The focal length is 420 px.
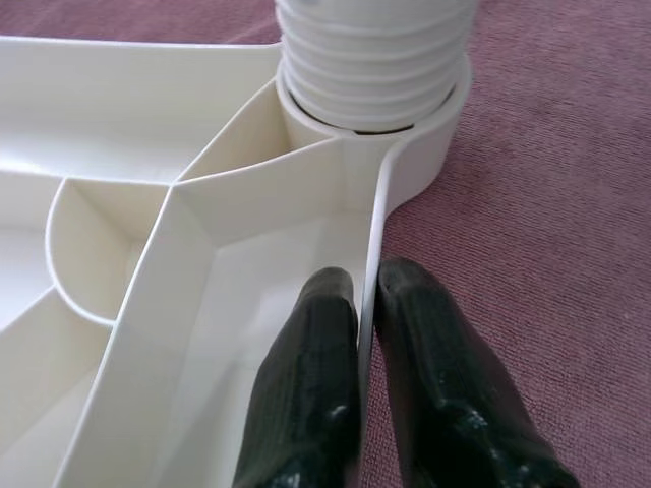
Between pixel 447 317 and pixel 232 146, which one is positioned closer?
pixel 447 317

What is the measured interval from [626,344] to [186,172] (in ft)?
0.469

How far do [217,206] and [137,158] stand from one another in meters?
0.069

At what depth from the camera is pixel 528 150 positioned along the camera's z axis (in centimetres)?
14.8

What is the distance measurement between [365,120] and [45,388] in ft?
0.422

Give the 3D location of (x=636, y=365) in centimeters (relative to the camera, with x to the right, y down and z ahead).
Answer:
(8.4, 3.4, 11.2)

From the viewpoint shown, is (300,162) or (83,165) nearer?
(300,162)

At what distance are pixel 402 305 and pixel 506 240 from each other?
7.5 centimetres

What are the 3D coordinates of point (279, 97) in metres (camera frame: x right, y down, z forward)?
(-0.017, -0.050, 0.141)

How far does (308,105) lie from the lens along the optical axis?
0.123 meters

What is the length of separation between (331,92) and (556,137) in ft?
0.301

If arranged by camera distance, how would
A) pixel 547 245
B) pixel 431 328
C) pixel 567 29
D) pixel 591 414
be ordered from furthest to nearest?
pixel 567 29
pixel 547 245
pixel 591 414
pixel 431 328

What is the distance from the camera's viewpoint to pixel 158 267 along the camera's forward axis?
128 millimetres

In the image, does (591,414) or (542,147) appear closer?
(591,414)

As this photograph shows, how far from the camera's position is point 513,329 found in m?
0.119

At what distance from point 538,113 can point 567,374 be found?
0.097 meters

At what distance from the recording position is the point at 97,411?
102 millimetres

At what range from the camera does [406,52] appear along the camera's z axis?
96 mm

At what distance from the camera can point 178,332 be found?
13.4 cm

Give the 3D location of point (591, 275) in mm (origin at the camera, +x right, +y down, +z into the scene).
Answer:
(80, 10, 125)

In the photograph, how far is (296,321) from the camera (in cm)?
7.2

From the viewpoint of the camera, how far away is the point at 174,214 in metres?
0.134

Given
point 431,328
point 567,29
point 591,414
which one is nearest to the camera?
point 431,328
